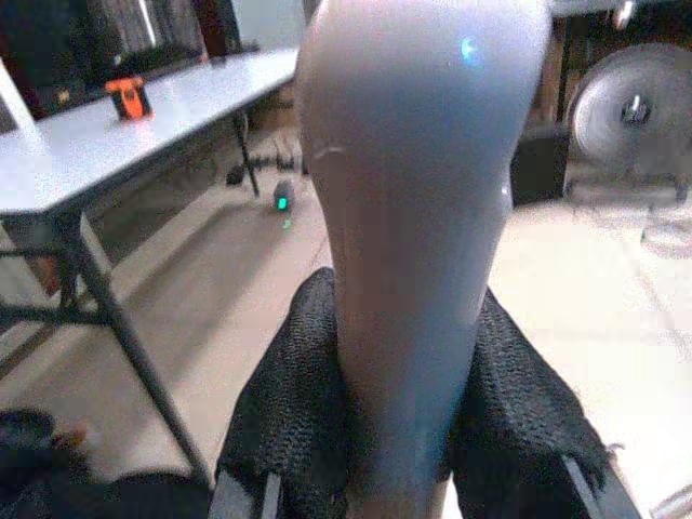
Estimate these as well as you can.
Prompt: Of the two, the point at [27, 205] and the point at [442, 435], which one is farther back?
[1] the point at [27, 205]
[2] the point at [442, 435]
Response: [1]

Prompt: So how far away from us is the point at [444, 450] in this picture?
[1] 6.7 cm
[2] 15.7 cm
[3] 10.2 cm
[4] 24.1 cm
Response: [1]

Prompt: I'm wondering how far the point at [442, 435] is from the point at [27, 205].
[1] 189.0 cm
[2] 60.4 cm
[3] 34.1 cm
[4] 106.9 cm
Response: [2]

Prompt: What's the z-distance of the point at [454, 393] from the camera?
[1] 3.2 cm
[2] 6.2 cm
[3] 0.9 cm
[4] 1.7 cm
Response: [2]

